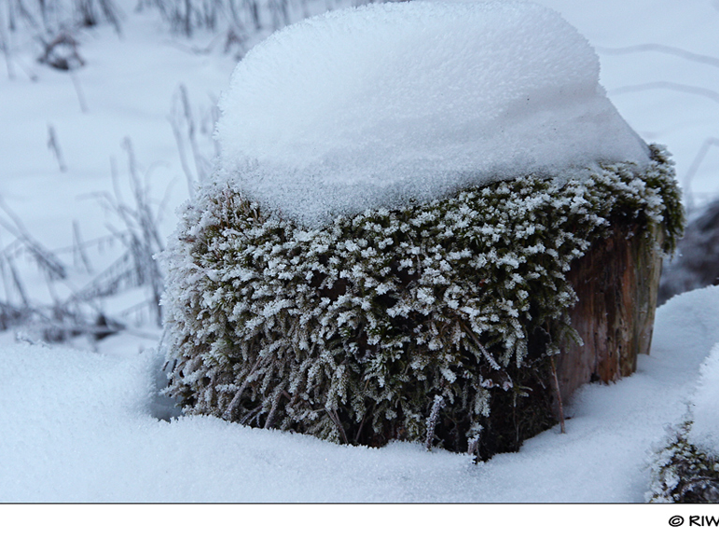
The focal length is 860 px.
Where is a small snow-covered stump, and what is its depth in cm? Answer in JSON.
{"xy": [418, 229], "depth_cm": 42.3}
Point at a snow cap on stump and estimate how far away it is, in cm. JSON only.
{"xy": [415, 106], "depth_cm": 42.5}
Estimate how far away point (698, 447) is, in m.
0.396
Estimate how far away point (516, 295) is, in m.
0.418
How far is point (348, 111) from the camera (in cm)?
42.6
